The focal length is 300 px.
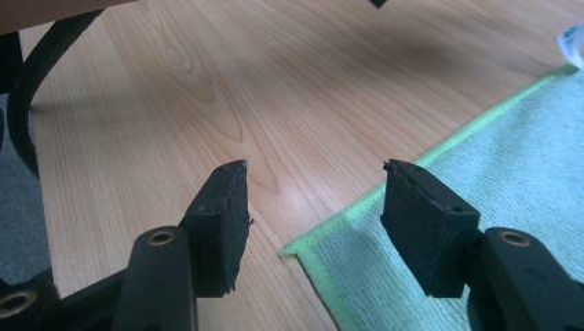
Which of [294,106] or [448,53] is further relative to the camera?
[448,53]

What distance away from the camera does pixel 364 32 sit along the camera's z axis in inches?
9.04

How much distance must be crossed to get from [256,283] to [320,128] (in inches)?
3.52

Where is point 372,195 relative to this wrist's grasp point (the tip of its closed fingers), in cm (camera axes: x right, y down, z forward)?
(3.0, 0.8, 3.0)

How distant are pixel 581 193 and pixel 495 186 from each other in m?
0.038

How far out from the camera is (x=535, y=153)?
6.03 inches

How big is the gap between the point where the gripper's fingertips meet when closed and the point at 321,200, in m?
0.031

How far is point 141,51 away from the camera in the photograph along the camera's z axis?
225mm

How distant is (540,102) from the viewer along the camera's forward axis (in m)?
0.176

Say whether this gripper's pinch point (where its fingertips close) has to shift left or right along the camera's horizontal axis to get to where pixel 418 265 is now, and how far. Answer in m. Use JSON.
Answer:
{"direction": "right", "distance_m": 0.025}

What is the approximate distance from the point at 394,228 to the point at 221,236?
55 millimetres

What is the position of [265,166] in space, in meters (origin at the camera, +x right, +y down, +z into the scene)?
(-0.014, 0.001, 0.155)

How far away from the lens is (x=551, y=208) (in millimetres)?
134

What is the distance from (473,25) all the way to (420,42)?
0.051 m

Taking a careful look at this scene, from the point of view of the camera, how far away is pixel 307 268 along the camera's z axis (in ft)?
0.401

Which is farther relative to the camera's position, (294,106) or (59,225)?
(294,106)

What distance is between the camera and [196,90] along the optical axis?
195mm

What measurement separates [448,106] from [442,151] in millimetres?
36

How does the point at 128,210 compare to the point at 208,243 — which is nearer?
the point at 208,243

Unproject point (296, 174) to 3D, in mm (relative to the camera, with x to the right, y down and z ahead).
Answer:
(3, 5, 151)

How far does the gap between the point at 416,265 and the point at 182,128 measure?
14.3cm

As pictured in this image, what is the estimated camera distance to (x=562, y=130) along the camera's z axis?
0.532ft

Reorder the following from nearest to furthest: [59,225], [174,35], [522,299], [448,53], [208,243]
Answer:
[522,299] → [208,243] → [59,225] → [448,53] → [174,35]

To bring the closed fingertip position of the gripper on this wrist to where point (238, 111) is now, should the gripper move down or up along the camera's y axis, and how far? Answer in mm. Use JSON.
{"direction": "up", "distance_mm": 39}

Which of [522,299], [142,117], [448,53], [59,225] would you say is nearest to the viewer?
[522,299]

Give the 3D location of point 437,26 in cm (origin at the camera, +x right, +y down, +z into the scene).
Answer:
(11.3, -10.7, 23.1)

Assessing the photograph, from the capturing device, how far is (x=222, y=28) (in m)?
0.242
